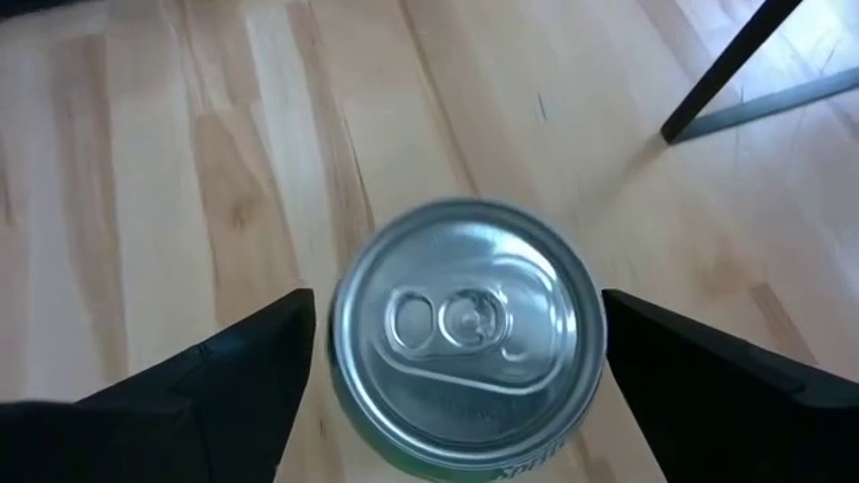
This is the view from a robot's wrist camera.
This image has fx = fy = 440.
1. what depth is the can at
about 4.1 in
